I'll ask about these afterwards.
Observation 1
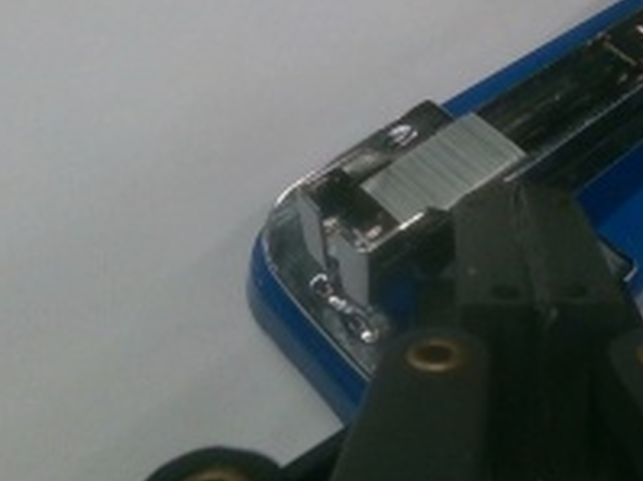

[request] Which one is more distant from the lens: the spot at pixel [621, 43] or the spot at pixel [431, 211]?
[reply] spot at pixel [621, 43]
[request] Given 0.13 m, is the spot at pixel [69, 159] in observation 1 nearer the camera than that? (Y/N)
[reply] N.
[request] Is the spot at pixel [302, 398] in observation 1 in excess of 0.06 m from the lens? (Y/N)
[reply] Y.
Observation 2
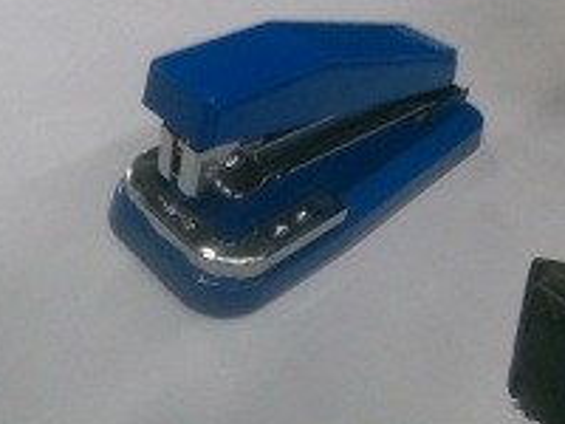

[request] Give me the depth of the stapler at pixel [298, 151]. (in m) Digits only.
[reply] 0.179
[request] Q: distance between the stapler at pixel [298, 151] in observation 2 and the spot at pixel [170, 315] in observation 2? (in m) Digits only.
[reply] 0.059
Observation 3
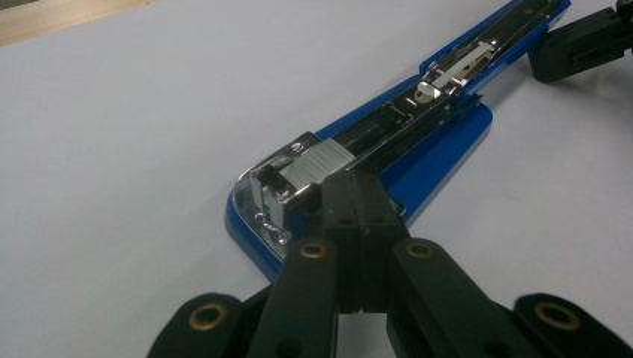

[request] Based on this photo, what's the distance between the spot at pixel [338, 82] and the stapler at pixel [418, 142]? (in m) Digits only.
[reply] 0.075
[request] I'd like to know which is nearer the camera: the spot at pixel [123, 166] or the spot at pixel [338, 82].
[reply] spot at pixel [123, 166]
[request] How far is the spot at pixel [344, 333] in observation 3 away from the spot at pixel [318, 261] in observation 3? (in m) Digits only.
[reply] 0.054
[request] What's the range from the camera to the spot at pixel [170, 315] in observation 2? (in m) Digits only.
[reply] 0.161
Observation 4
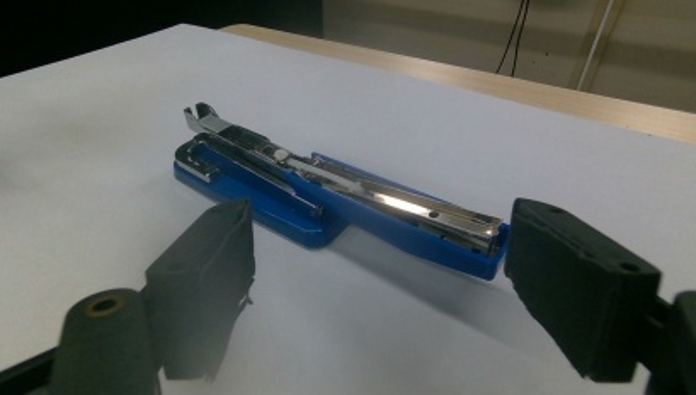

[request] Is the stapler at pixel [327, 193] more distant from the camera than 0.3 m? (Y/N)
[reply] N.
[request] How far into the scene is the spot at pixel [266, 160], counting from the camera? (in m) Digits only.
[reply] 0.208
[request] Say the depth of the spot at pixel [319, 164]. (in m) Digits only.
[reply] 0.202
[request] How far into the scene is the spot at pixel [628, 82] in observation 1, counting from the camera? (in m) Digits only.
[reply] 0.116
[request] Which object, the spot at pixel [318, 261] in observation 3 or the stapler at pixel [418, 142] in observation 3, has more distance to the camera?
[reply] stapler at pixel [418, 142] in observation 3
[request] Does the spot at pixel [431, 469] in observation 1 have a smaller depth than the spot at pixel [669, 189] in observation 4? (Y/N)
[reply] Y.
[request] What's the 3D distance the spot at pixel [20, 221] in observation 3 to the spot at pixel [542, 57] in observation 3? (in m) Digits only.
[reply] 0.267
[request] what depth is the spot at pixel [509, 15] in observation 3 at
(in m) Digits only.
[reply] 0.169
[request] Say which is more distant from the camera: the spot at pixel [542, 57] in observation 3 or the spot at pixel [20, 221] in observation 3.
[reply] spot at pixel [542, 57] in observation 3
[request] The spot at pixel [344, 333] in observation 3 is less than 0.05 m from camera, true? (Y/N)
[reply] N.
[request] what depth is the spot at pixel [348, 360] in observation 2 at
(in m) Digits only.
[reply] 0.162
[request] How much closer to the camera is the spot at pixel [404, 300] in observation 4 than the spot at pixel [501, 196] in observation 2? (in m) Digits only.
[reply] 0.051
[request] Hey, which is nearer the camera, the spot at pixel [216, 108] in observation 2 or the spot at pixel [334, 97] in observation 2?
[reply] spot at pixel [216, 108] in observation 2
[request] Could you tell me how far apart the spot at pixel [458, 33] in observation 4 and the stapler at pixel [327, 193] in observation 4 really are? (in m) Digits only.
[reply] 1.361
